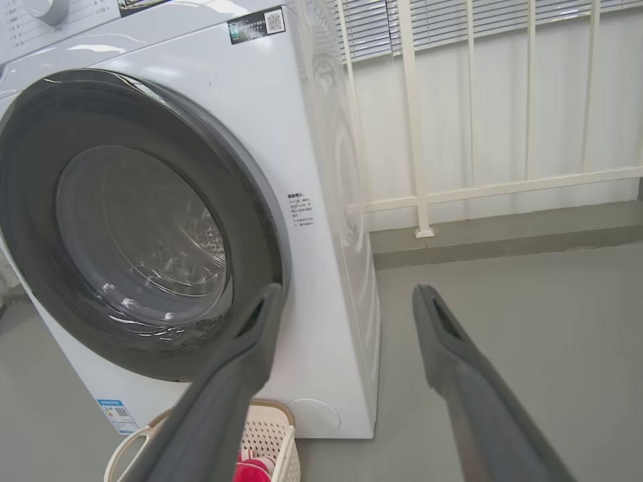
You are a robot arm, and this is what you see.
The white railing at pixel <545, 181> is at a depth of 1295 millimeters.
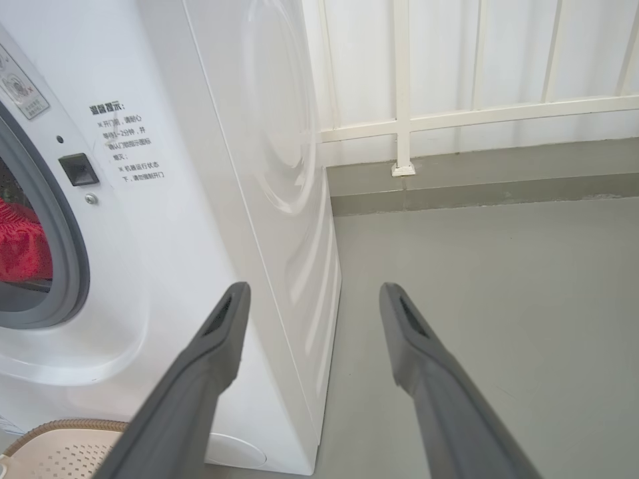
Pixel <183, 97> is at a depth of 198 millimeters.
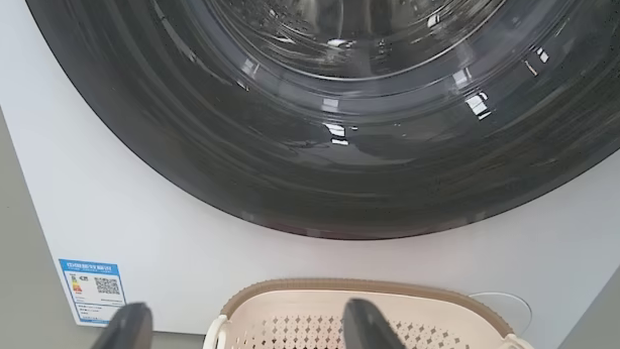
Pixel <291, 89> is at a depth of 471 millimeters.
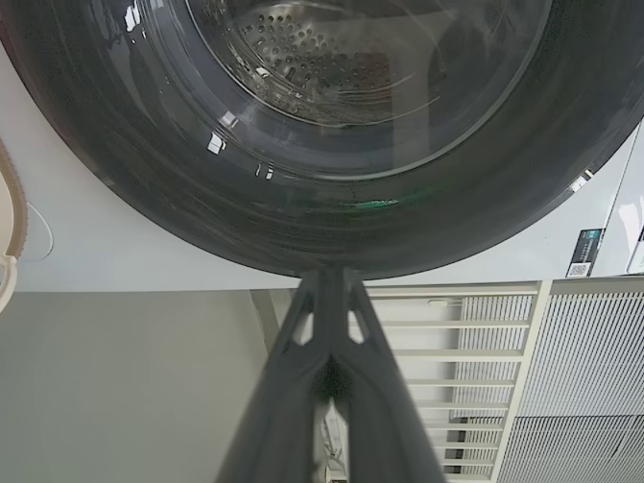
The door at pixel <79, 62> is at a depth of 361 millimeters.
